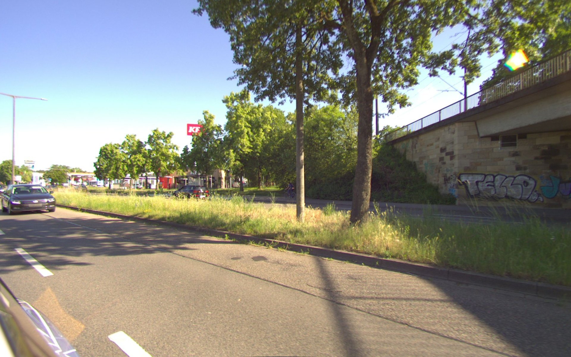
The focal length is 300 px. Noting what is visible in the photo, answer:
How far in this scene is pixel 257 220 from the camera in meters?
8.85

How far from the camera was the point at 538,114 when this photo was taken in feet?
49.8

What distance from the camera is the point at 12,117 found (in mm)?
35735

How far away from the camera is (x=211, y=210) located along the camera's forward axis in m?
11.5

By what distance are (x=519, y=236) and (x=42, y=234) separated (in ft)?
39.5

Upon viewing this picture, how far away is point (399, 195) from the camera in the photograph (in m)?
24.0

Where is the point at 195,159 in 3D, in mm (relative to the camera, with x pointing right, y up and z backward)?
(-12536, 2550, -43336)

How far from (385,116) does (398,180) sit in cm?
1872

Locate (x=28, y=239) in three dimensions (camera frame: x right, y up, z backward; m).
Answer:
(-6.74, -1.61, -7.93)

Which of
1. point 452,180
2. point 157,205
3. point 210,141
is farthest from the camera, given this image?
point 210,141

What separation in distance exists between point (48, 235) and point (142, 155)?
4812 centimetres

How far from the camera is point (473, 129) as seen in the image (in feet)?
64.9

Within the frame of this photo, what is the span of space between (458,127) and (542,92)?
619 centimetres

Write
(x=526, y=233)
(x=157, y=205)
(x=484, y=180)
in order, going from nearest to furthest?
(x=526, y=233) → (x=157, y=205) → (x=484, y=180)

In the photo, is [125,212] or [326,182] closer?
[125,212]

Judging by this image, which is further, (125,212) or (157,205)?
(157,205)

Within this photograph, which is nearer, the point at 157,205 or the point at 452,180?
the point at 157,205

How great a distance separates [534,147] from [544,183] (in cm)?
212

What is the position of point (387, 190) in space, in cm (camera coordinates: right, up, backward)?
(895, -106, -2495)

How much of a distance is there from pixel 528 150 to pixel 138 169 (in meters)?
54.5

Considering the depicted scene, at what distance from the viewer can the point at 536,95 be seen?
14.7 meters

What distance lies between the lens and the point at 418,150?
26114 mm

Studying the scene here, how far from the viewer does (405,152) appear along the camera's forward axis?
94.1ft
